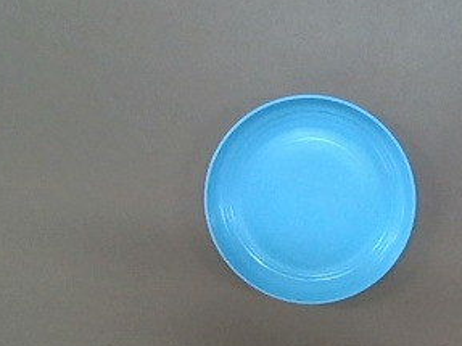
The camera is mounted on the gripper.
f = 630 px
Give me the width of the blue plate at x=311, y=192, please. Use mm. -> 196 millimetres
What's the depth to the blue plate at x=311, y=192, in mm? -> Around 599 millimetres.
